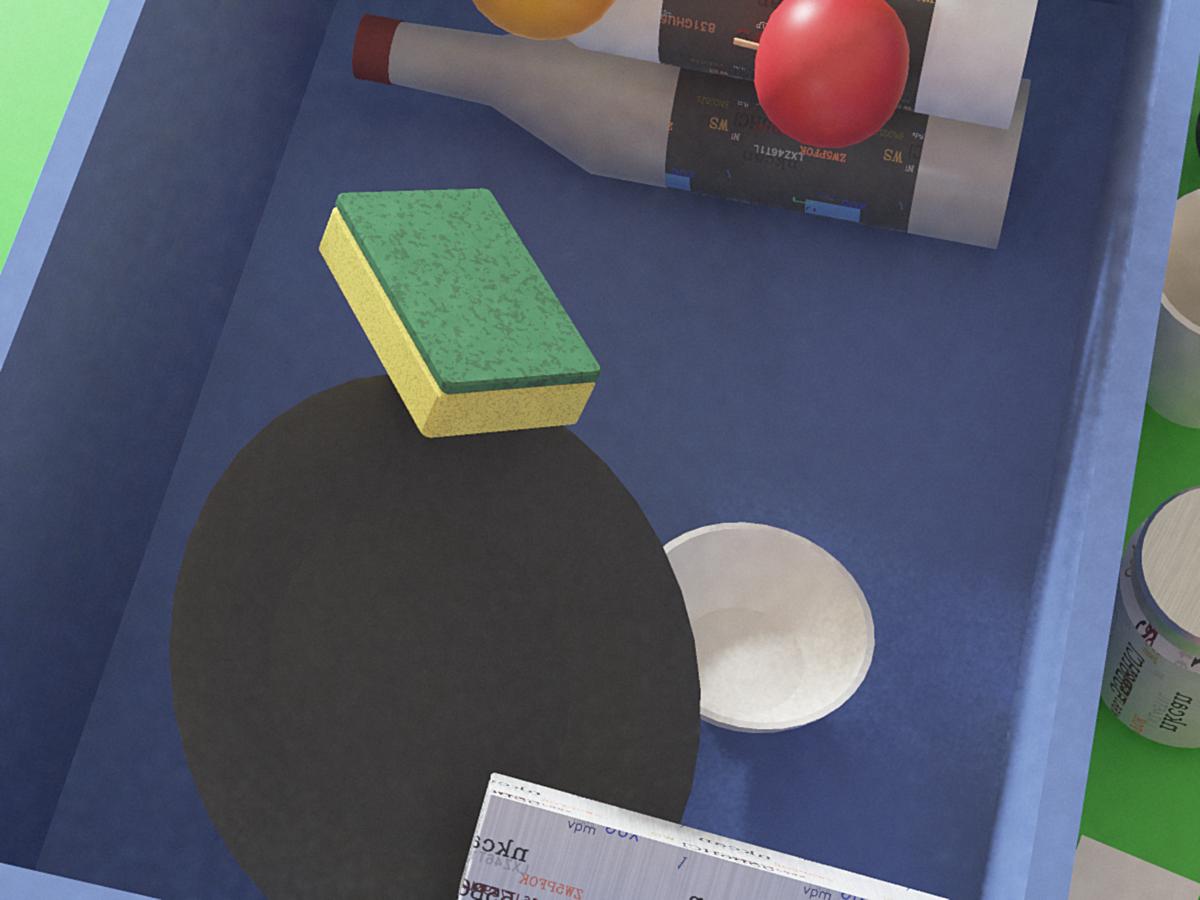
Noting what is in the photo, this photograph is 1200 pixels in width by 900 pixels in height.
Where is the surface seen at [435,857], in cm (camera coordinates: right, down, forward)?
(-5.9, 14.7, 89.0)

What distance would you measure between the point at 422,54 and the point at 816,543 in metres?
0.285

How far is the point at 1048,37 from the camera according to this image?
1.172 meters

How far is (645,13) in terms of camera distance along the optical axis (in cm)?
102.2

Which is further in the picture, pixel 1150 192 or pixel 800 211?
pixel 800 211

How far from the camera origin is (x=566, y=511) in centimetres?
94.7

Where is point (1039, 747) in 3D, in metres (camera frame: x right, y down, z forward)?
(0.147, 0.099, 0.824)

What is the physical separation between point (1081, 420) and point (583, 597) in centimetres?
20.3

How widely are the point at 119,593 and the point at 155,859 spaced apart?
0.114 m

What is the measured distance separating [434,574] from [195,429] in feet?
0.699

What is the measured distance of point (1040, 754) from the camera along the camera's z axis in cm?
81.4

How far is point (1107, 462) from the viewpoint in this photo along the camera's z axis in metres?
0.829

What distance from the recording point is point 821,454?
1075 millimetres

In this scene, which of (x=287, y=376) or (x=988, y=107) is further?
(x=287, y=376)

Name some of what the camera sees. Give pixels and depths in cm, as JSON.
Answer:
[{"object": "bottle", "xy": [708, 131], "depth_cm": 107.6}, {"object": "sponge", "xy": [458, 311], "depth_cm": 89.7}]

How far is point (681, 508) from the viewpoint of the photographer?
41.93 inches

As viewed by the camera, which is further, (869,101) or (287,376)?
(287,376)

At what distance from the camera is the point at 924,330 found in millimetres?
1102
